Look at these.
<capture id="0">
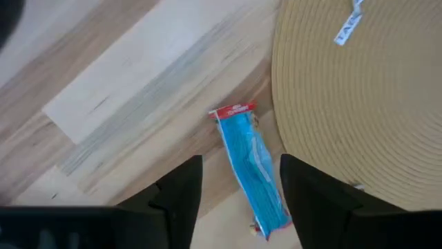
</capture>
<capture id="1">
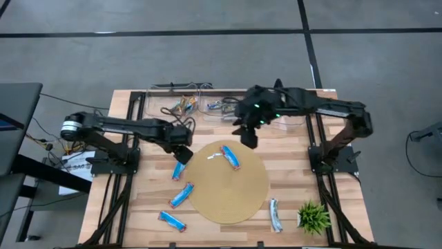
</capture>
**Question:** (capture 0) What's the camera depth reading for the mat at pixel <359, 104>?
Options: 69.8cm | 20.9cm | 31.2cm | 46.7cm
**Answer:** 20.9cm

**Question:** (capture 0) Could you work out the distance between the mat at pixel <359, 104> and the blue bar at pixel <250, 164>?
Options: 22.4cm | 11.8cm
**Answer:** 11.8cm

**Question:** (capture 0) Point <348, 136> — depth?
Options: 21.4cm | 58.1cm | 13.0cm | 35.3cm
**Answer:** 21.4cm

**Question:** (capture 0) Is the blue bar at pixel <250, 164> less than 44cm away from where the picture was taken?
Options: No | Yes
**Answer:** Yes

